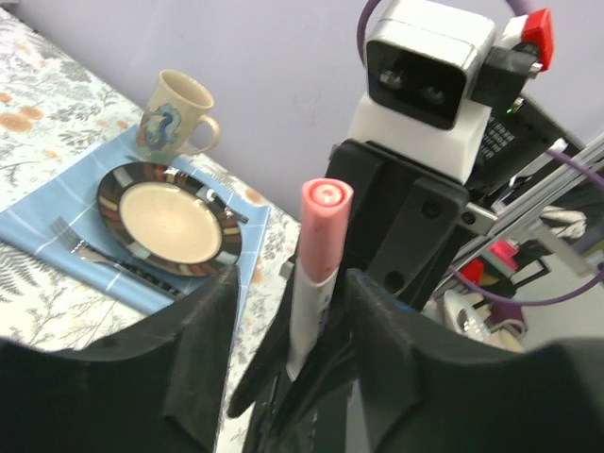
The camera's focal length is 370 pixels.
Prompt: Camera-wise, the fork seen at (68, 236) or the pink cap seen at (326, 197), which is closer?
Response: The pink cap.

